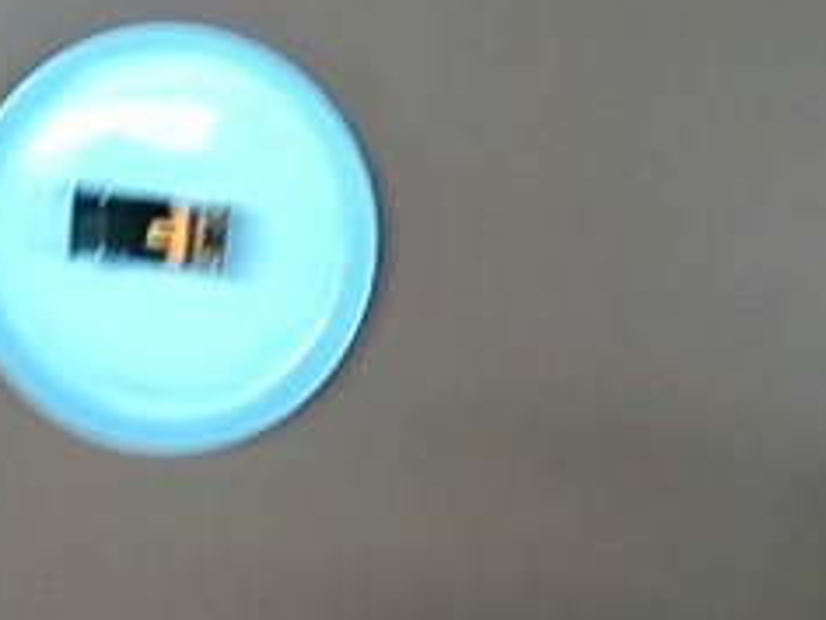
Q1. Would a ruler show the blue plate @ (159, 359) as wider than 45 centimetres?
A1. no

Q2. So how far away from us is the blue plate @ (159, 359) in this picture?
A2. About 617 millimetres.

